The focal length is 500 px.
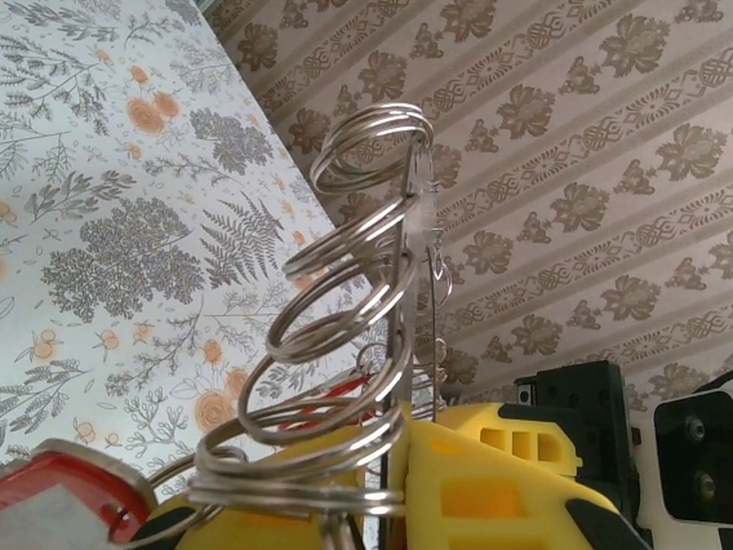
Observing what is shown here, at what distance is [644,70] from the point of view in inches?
22.34

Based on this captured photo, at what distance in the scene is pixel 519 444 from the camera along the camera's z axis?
0.20 m

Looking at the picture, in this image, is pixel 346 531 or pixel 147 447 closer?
pixel 346 531

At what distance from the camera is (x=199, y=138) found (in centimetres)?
56.2

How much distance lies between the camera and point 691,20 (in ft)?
1.76

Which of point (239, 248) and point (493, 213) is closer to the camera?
point (239, 248)

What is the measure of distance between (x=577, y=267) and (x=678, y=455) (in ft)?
1.73

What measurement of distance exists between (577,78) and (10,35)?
1.917 feet

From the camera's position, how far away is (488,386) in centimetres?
78.5

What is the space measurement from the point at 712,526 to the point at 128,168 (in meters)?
0.48

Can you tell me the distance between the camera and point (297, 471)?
2.88 inches

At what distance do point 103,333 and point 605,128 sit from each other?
583 mm

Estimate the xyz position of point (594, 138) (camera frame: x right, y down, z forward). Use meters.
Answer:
(0.281, -0.168, 0.611)

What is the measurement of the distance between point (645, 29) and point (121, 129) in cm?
57.2

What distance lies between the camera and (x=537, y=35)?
23.33 inches

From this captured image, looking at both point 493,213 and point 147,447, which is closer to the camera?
point 147,447

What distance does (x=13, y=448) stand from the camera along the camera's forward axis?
11.92 inches

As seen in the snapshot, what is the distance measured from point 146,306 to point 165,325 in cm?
2.3

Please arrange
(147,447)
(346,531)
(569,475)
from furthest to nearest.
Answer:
(147,447) → (569,475) → (346,531)

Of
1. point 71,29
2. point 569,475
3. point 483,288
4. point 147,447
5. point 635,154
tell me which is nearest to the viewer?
point 569,475

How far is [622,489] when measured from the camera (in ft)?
0.66

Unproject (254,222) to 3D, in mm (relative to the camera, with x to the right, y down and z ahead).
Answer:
(-128, -60, 577)

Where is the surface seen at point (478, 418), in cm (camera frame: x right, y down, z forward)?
(4.4, 5.6, 19.7)
